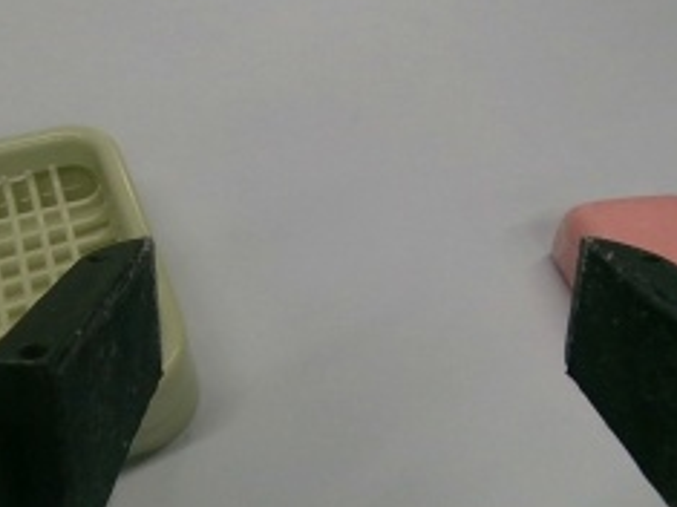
> ok so point (237, 470) and point (508, 128), which one is further away from the camera in this shot
point (508, 128)
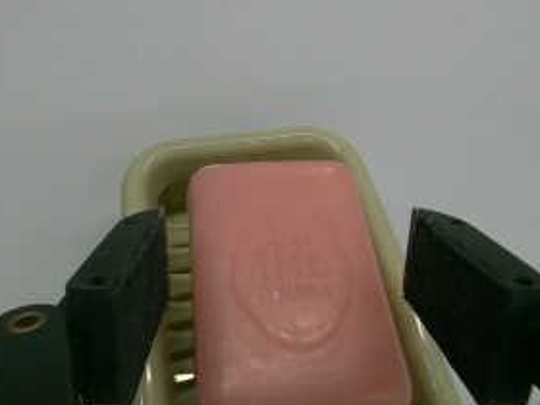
> ok so point (539, 68) and point (145, 159), which one is further away from the camera in this shot
point (539, 68)
